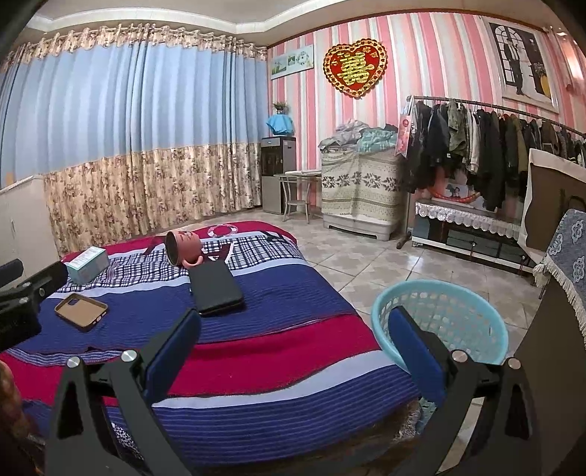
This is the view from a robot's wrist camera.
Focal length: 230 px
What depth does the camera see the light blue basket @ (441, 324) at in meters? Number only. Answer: 0.38
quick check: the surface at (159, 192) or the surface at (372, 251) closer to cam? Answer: surface at (372, 251)
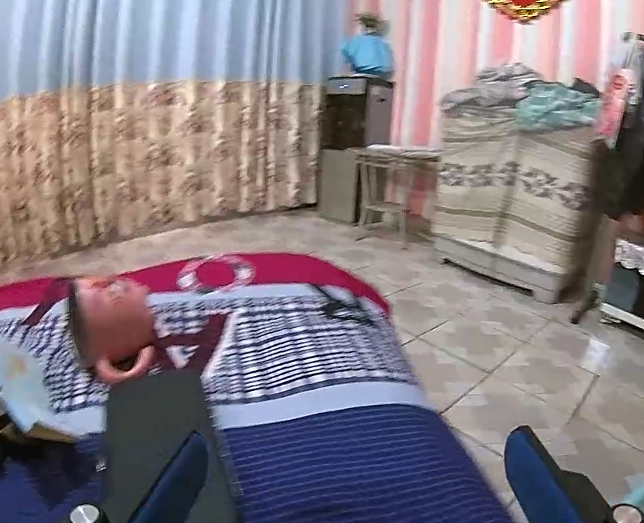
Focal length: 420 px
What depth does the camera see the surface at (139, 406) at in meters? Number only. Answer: 0.26
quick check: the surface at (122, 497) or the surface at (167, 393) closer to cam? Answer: surface at (122, 497)
